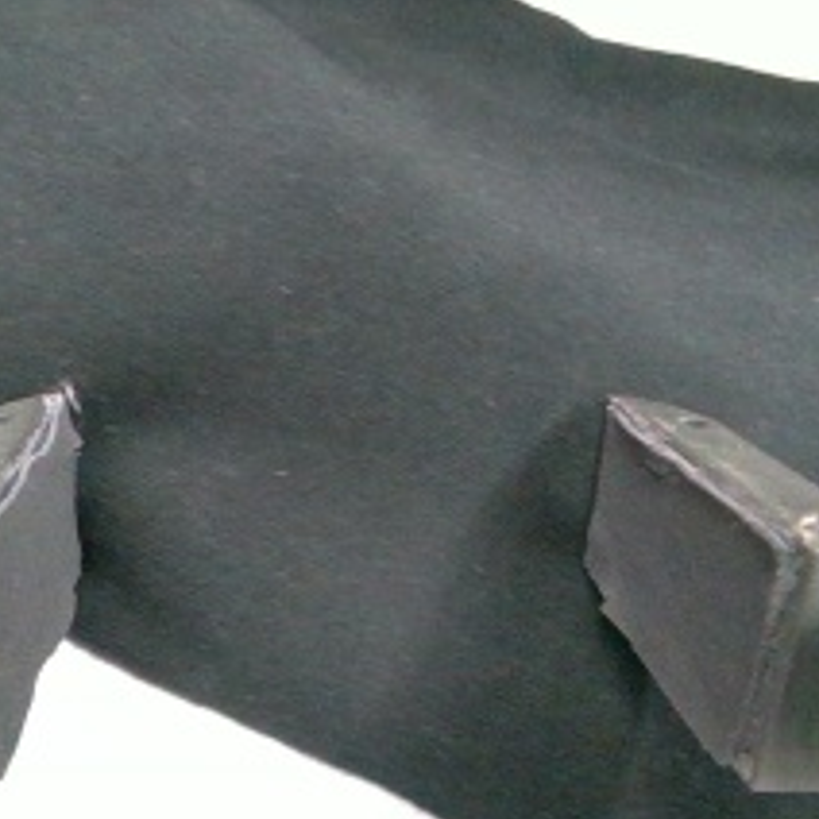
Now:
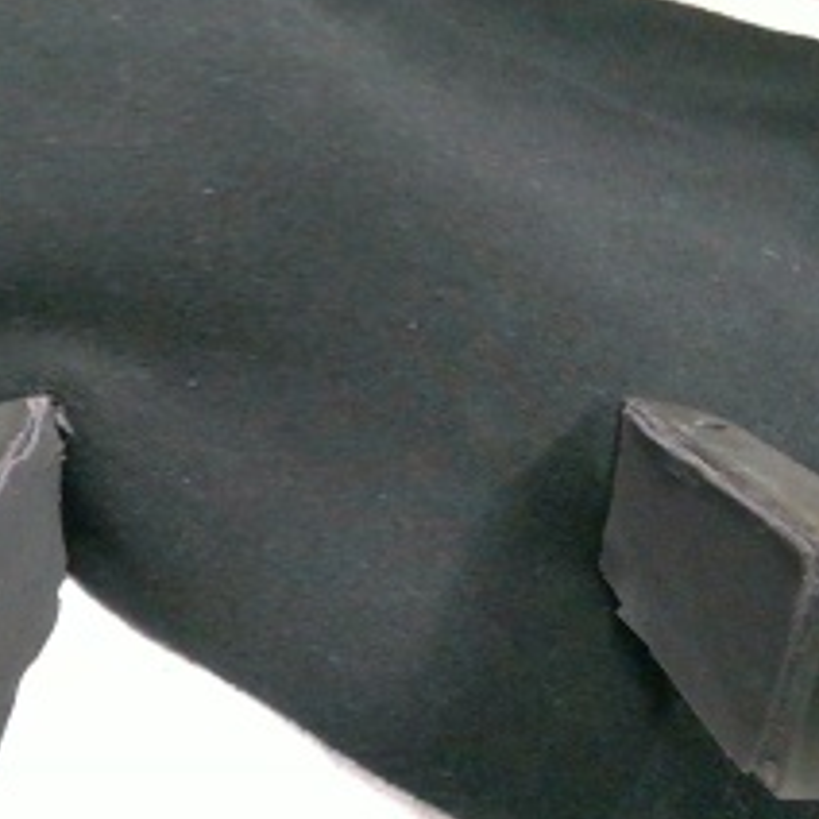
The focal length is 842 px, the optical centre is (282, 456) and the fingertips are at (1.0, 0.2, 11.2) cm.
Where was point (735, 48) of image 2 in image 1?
[753, 96]
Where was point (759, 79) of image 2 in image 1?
[778, 124]
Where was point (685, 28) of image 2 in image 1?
[703, 81]
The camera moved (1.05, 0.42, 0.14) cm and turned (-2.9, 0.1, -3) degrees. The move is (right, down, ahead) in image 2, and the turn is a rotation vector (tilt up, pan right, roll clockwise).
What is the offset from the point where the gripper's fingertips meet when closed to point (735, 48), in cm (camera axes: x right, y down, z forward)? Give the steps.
Same point in image 1: (753, 96)
Lens distortion: small
With the camera's turn undone = (753, 96) rotated by (2.9, -0.1, 3) degrees = (781, 71)
Parallax in x = 781 - 735 = 46 px
Pixels from centre = 781 - 282 = 499 px
Depth = (focal length × move right - pixels from centre × move ahead) / parallax = (842 × 1.05 - 499 × 0.14) / 46 = (884.1 - 69.86) / 46 = 814.24 / 46 = 17.7 cm
Right of the camera ≈ 9.7 cm
Down from the camera ≈ -8.7 cm
Offset = (right, down, depth) - fingertips = (9.7, -8.7, 17.7) - (1.0, 0.2, 11.2) = (8.7, -8.9, 6.5) cm
Between the fingers? no
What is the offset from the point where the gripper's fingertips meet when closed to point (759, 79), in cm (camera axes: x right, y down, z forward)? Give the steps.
Same point in image 1: (778, 124)
Lens distortion: small
With the camera's turn undone = (778, 124) rotated by (2.9, -0.1, 3) degrees = (804, 101)
Parallax in x = 804 - 759 = 45 px
Pixels from centre = 804 - 282 = 522 px
Depth = (focal length × move right - pixels from centre × move ahead) / parallax = (842 × 1.05 - 522 × 0.14) / 45 = (884.1 - 73.08) / 45 = 811.02 / 45 = 18.0 cm
Right of the camera ≈ 10.3 cm
Down from the camera ≈ -8.2 cm
Offset = (right, down, depth) - fingertips = (10.3, -8.2, 18.0) - (1.0, 0.2, 11.2) = (9.3, -8.4, 6.8) cm
Between the fingers? no
